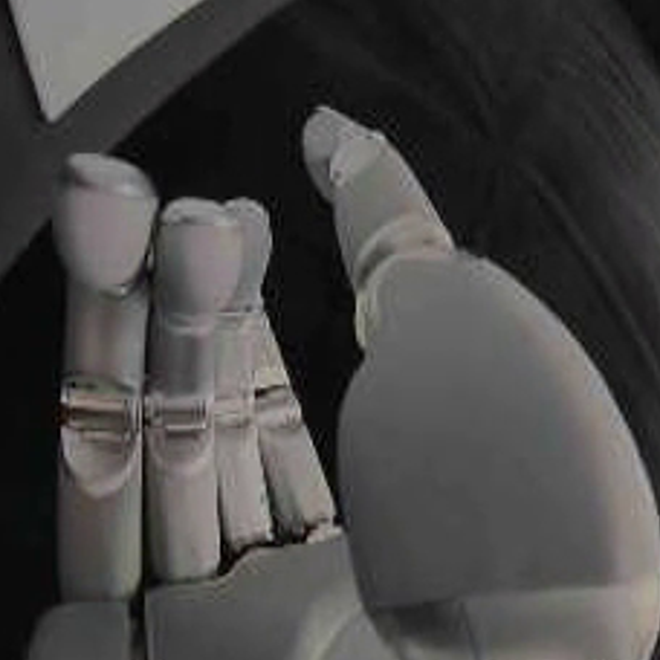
Prompt: Depth reading at the point at (128, 41)?
A. 14.8 cm
B. 8.1 cm
Response: A.

Prompt: How far is the point at (571, 117) located from the point at (603, 4)?
A. 117.1 cm
B. 58.1 cm
C. 82.5 cm
D. 40.9 cm
Response: A.

Prompt: I want to know how far the point at (1, 146) is from the camera.
A. 33.4 cm
B. 20.3 cm
C. 54.9 cm
D. 12.4 cm
Response: D.

Prompt: Does the point at (603, 4) appear closer to the camera than the point at (571, 117) in this picture?
A. No
B. Yes
Response: A.

Prompt: Which of these is closer to the viewer: the point at (652, 128) or the point at (481, 192)?
A. the point at (652, 128)
B. the point at (481, 192)
Response: B.

Prompt: what depth is the point at (21, 160) at
A. 14.0 cm
B. 25.9 cm
Response: A.

